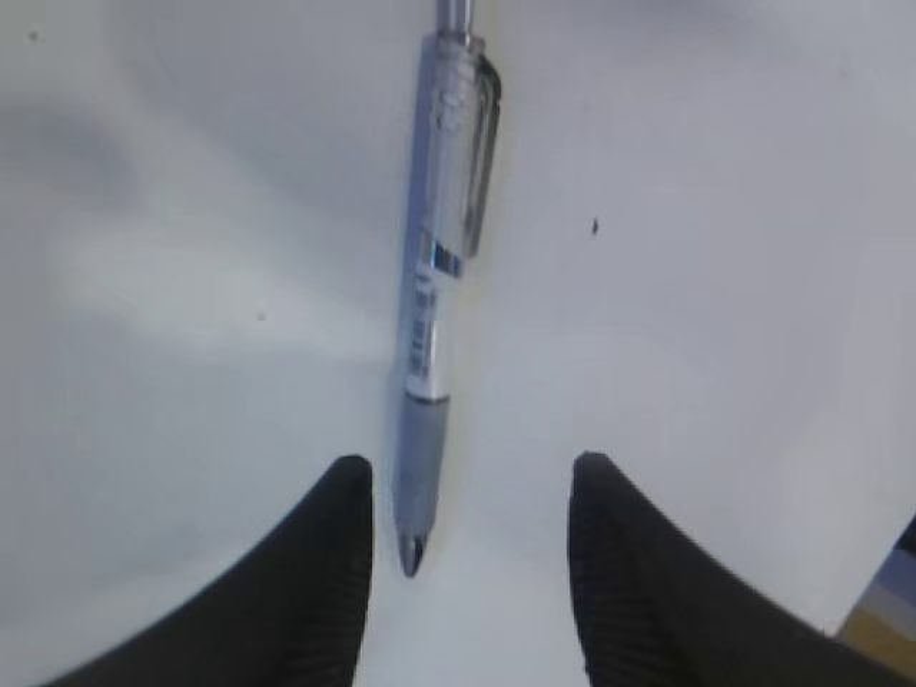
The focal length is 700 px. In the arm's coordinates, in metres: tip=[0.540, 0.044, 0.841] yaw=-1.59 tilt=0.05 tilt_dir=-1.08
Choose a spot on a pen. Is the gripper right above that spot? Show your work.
Pen: pixel (432, 301)
Going straight down, the gripper lands at: (459, 363)
Error right in the image ≈ -0.007 m
Error up in the image ≈ 0.018 m
Image right, in the arm's axes = (cos(yaw), sin(yaw)) = (cos(-1.59), sin(-1.59)) = (-0.019, -1.000)
Image up, in the arm's axes = (-sin(yaw), cos(yaw)) = (1.000, -0.019)
Move = error right * image right + error up * image up = -0.007 * (-0.019, -1.000) + 0.018 * (1.000, -0.019) = (0.018, 0.007) m
Goal = tip + move = (0.540, 0.044) + (0.018, 0.007) = (0.558, 0.051) m
Length of the move = sqrt(0.018^2 + 0.007^2) = 0.019 m
Lined up (within 0.02 m)? 0.019 < 0.02, so yes
